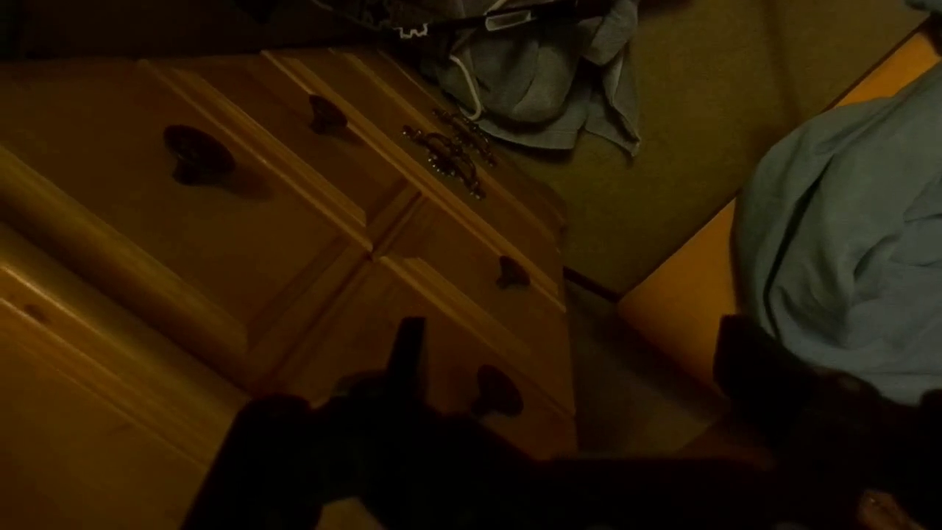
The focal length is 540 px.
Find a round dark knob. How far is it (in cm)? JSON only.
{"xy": [204, 157], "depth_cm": 24.7}
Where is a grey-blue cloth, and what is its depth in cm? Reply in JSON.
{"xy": [839, 214], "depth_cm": 38.2}
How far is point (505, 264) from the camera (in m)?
0.427
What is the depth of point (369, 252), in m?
0.335
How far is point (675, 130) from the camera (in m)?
0.821
